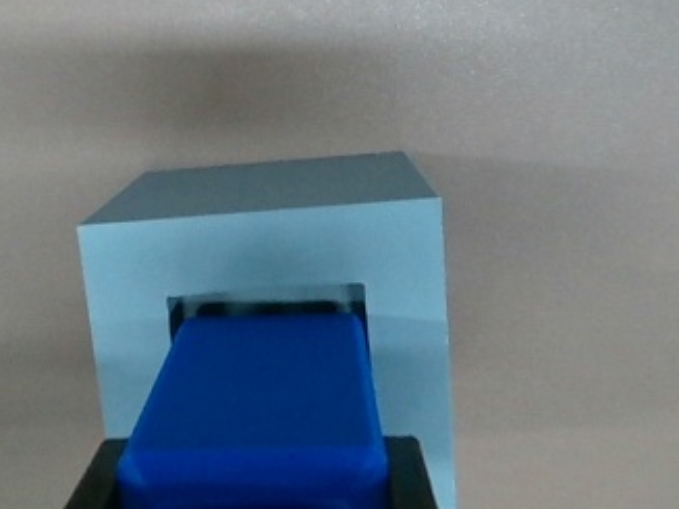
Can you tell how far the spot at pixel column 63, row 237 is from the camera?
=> 0.276m.
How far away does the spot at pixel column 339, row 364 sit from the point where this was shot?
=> 0.172m.
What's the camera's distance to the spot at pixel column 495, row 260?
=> 0.283m.
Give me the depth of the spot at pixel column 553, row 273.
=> 0.285m.
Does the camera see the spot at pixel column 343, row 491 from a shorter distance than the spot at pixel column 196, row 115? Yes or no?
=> Yes.
